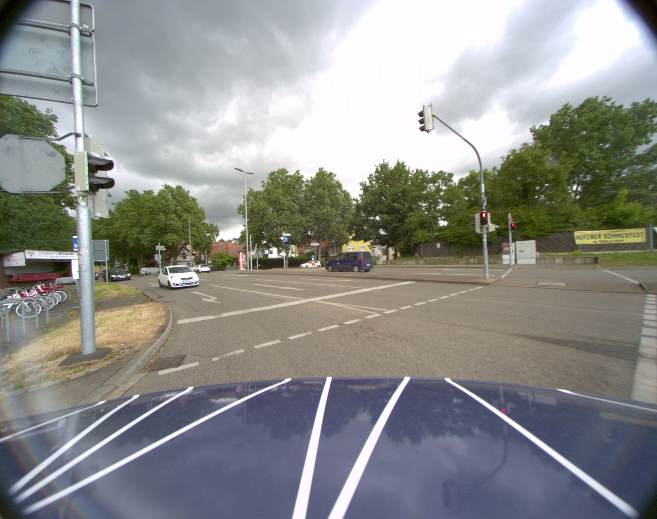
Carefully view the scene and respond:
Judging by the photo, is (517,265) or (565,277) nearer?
(565,277)

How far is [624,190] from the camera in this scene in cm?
1992

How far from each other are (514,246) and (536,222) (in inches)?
91.2

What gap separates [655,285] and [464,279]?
6.29 meters

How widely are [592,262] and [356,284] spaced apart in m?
16.4

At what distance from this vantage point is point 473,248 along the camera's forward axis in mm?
21436

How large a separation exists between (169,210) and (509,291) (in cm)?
5691

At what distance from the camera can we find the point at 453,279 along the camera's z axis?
12210 mm

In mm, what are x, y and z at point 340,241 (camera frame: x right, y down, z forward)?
(2480, -4590, 52686)

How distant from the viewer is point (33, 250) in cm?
1908

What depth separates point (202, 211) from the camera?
54.3 m

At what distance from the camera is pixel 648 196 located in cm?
1833

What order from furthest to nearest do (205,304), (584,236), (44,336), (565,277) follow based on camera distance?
(584,236), (565,277), (205,304), (44,336)

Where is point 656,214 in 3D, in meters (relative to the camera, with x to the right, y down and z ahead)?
(26.11, -3.79, 18.42)

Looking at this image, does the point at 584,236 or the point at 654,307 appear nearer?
the point at 654,307

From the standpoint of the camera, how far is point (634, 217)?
16259mm

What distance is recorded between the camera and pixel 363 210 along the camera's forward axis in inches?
1317

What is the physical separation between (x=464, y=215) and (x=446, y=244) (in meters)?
3.44

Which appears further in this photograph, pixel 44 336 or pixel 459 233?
pixel 459 233

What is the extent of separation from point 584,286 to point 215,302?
15.0 metres

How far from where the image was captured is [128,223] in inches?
1853

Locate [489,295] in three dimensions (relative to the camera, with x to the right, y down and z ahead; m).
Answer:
(5.88, 1.25, 8.50)

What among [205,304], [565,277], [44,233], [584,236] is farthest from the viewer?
[44,233]
